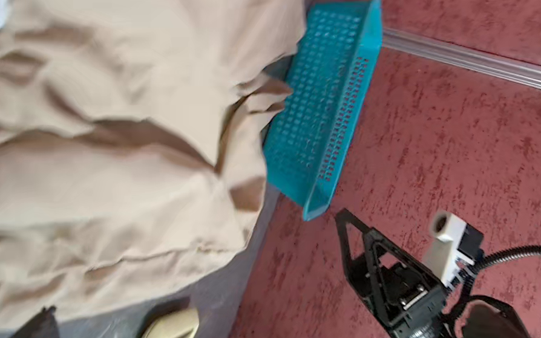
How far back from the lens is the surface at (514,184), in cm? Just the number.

86.7

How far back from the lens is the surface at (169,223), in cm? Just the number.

39.0

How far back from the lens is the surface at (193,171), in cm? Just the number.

37.6

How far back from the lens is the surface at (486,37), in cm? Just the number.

81.6

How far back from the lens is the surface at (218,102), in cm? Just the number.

39.9

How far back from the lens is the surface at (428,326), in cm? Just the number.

44.7

